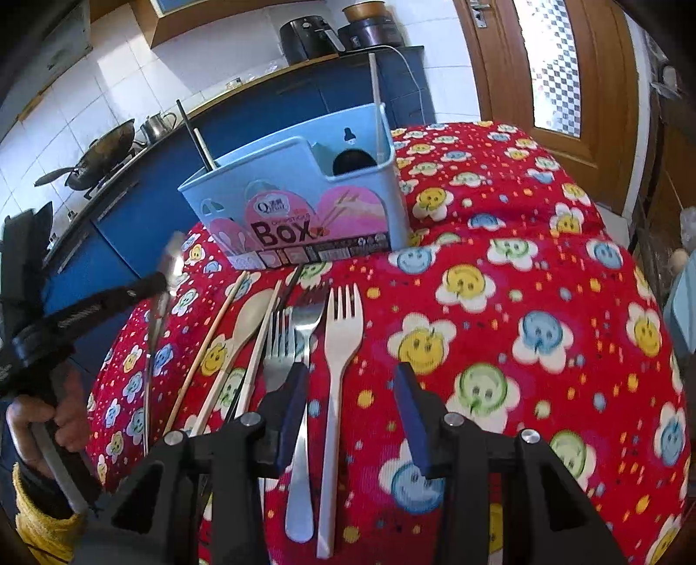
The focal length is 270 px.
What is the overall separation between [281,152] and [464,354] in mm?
169

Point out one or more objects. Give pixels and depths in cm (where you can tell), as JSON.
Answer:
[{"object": "metal fork", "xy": [304, 330], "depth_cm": 17.4}, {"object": "white stick", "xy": [376, 100], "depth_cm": 15.8}, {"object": "box", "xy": [295, 192], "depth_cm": 17.8}, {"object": "red smiley-flower cloth", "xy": [521, 304], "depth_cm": 13.9}, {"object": "beige spoon", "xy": [250, 313], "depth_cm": 20.5}, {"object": "metal spoon", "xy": [172, 261]}]

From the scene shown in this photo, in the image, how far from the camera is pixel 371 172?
16.2 centimetres

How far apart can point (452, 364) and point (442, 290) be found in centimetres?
5.3

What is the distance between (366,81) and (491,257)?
111.7cm

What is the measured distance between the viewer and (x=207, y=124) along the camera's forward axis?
55.6 centimetres

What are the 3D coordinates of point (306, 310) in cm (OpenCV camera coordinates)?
(-2.9, 0.6, 18.2)

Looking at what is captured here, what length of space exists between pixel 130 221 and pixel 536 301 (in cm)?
84.3

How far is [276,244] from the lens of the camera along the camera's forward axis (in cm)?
22.1

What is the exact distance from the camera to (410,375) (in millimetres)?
106

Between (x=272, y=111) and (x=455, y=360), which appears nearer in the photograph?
(x=455, y=360)

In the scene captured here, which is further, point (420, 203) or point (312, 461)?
point (420, 203)

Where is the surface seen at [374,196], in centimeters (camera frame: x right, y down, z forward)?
(1.8, -7.4, 17.5)

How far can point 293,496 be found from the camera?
11.3cm

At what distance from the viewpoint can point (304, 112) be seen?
74.7 cm

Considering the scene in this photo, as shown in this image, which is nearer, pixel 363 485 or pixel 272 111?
pixel 363 485

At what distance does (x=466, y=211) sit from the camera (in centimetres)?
21.9

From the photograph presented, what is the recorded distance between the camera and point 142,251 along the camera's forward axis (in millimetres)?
583
